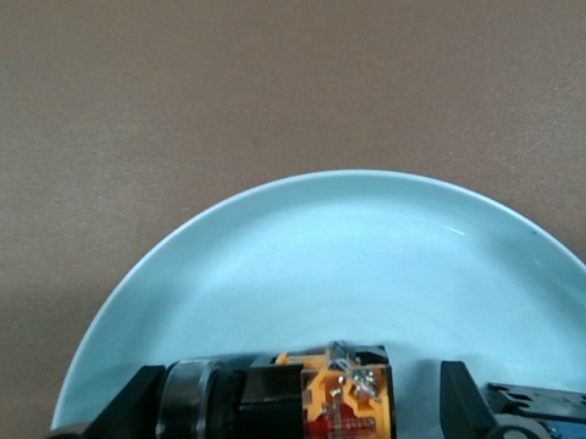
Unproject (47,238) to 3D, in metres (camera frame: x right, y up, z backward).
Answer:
(-0.087, -0.006, -0.176)

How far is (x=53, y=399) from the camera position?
0.570 ft

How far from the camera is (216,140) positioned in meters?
0.169

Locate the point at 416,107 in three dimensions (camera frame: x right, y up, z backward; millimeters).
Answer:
(43, 39, -159)

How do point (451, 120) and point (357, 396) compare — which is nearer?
point (357, 396)

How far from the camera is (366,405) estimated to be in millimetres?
131

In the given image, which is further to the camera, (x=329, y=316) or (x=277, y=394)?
(x=329, y=316)

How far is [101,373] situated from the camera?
15.5 centimetres

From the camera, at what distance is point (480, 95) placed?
6.13 inches

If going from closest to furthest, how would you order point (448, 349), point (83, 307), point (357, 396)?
point (357, 396) → point (448, 349) → point (83, 307)

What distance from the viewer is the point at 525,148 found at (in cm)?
15.3

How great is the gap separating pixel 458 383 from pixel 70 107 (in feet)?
0.527

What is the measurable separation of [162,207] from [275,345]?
0.202ft

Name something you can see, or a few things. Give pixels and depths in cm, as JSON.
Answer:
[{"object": "small blue-and-green switch", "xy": [552, 409], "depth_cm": 12.9}, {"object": "light blue plate", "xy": [357, 251], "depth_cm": 15.6}, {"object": "orange switch", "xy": [308, 423], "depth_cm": 13.2}]

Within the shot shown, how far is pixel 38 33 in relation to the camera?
0.590 feet

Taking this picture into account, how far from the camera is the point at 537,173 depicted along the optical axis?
15.2 cm

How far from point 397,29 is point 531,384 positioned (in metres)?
0.127
